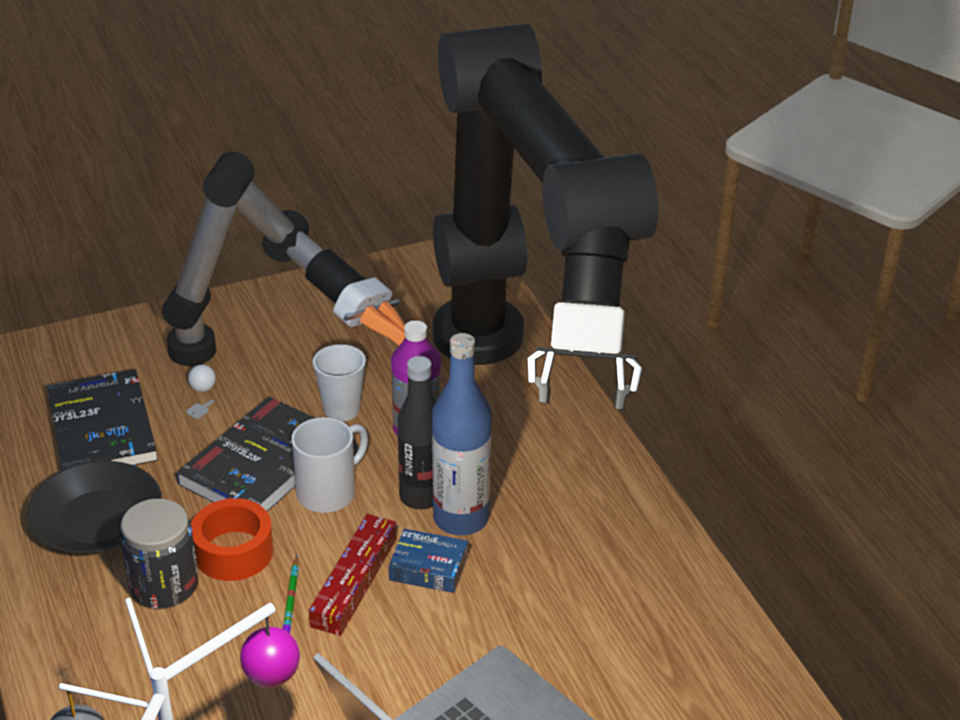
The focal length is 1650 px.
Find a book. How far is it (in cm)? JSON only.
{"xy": [101, 420], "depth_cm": 235.2}
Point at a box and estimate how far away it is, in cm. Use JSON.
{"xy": [352, 575], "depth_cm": 210.0}
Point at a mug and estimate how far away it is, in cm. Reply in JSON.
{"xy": [326, 463], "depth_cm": 218.2}
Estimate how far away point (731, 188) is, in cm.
340.8
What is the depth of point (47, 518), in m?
2.206
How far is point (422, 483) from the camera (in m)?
2.214
